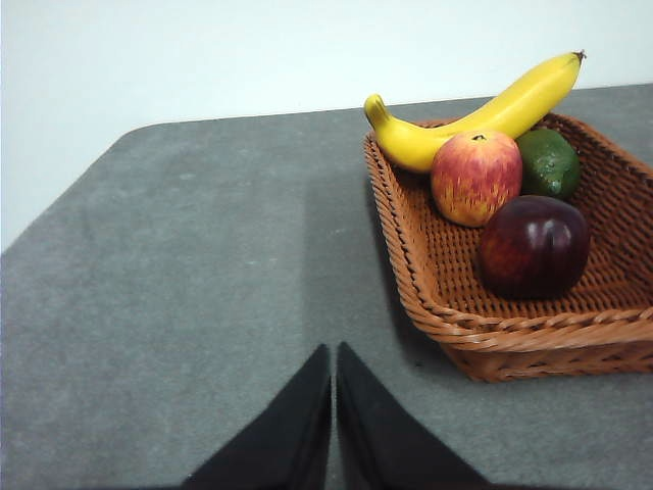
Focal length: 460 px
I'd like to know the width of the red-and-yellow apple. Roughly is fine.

3 in.

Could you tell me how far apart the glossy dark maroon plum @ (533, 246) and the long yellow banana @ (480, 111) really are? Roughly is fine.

7 in.

